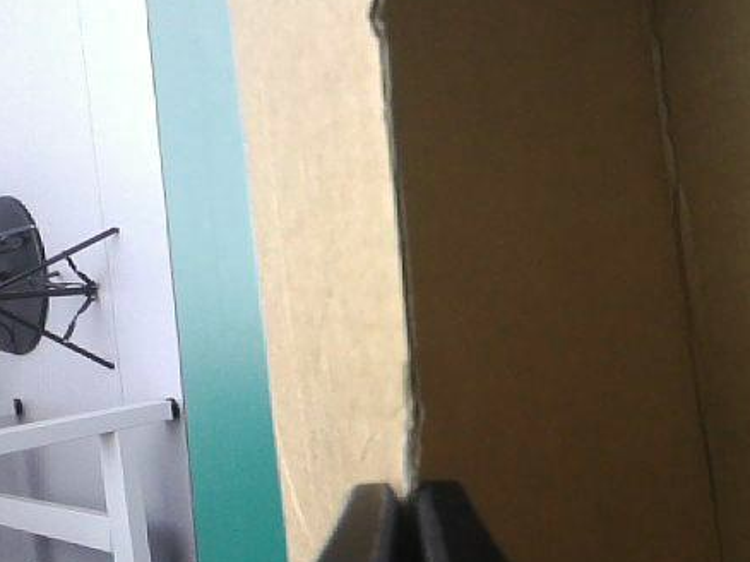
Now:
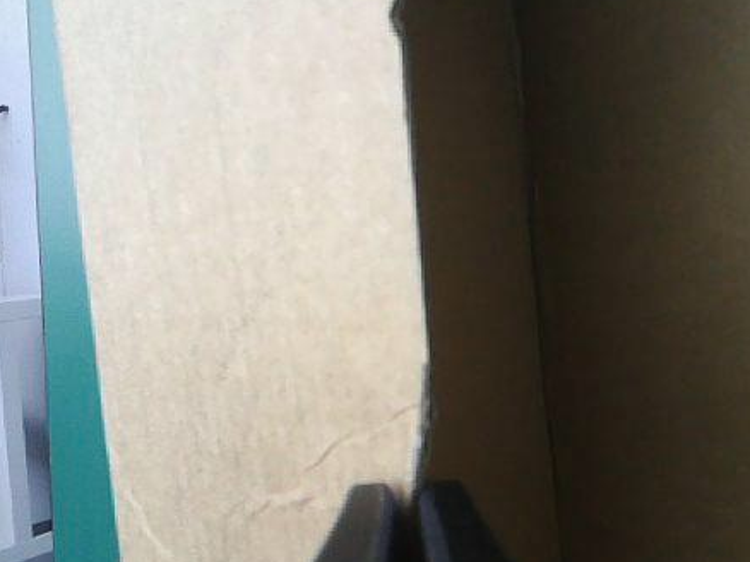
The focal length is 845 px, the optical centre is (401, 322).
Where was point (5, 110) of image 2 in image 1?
[116, 231]
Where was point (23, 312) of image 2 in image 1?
[146, 417]
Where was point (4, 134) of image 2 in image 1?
[115, 254]
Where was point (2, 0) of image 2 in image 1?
[108, 133]
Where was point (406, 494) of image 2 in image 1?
moved
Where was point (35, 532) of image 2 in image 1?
out of view
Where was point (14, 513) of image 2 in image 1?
out of view
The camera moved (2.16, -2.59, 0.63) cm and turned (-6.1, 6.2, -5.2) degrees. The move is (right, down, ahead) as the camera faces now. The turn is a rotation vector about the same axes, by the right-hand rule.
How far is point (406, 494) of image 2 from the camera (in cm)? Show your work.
In image 1: it moved, so can't triangulate
Depth by eye ~ 11.4 cm
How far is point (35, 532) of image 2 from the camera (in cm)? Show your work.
In image 1: out of view, so can't triangulate
Depth by eye ~ 208.2 cm
